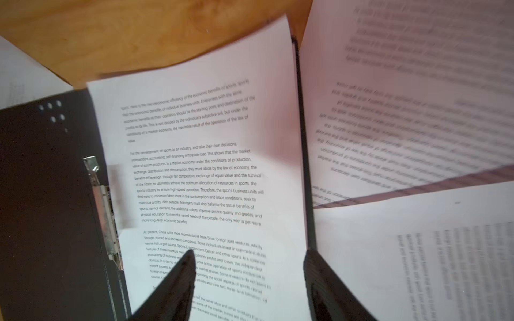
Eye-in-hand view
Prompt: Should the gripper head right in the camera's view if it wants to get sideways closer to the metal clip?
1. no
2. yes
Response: 1

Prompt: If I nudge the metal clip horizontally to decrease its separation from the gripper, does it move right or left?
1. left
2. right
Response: 2

